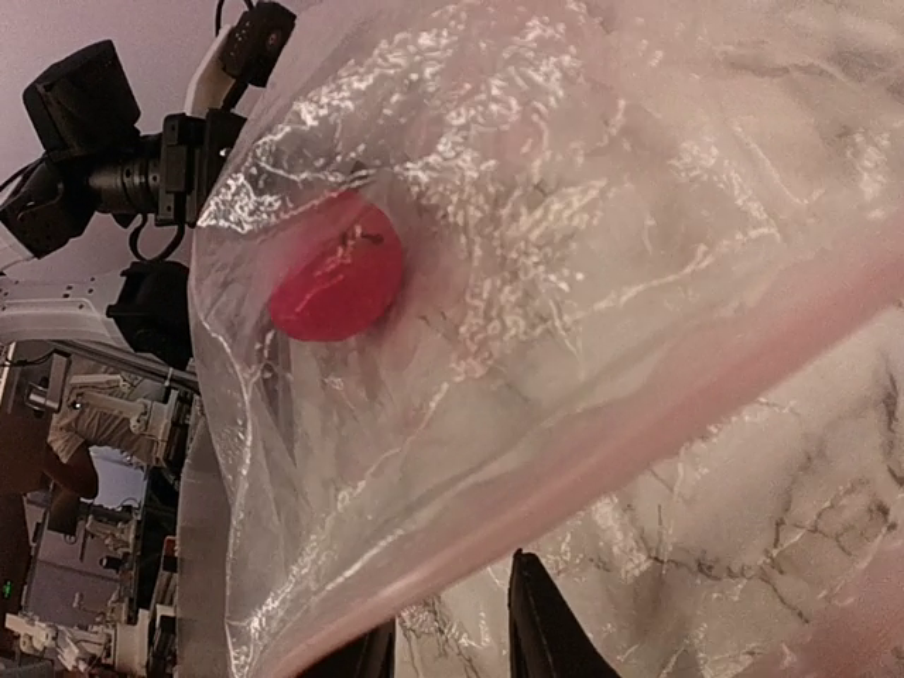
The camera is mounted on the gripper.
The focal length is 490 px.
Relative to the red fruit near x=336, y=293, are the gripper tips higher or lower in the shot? lower
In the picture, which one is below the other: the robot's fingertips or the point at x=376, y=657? the point at x=376, y=657
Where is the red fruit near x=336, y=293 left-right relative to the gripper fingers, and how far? left by 44 millimeters
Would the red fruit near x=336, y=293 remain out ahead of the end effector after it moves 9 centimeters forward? yes
